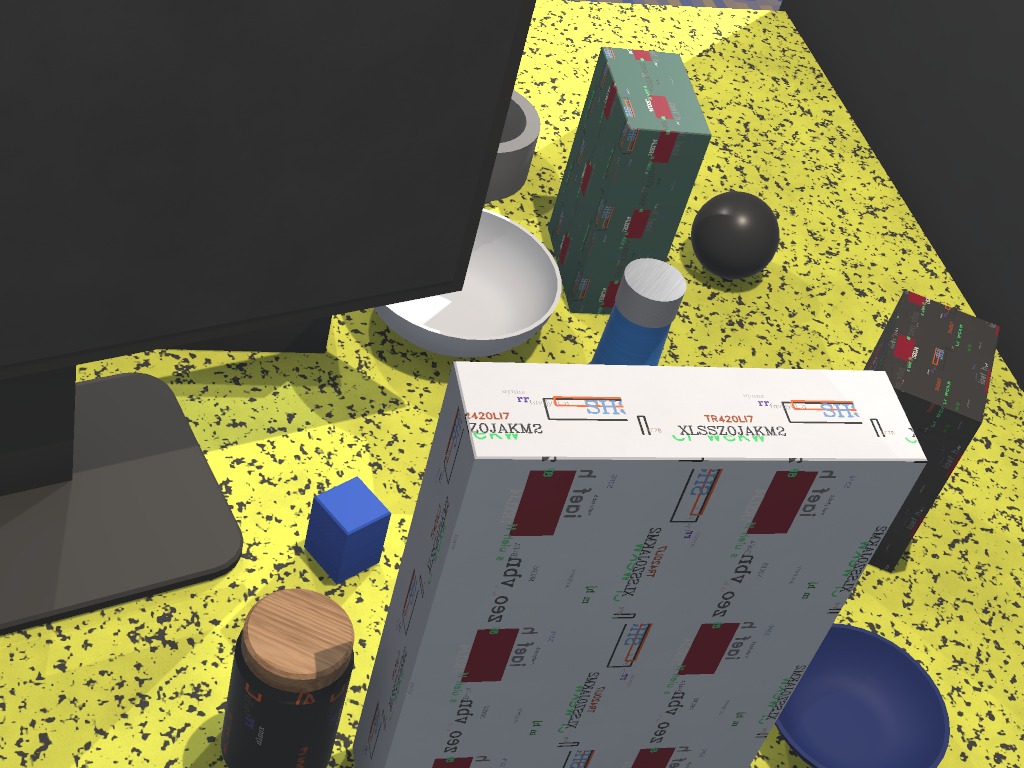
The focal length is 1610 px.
The estimated distance from the box near [626, 173] to the jar near [288, 682] is 46.4 centimeters.
The camera depth at the bowl near [865, 706] is 98.1 centimeters.
The camera is separated from the box near [626, 173] by 109.7 centimeters.
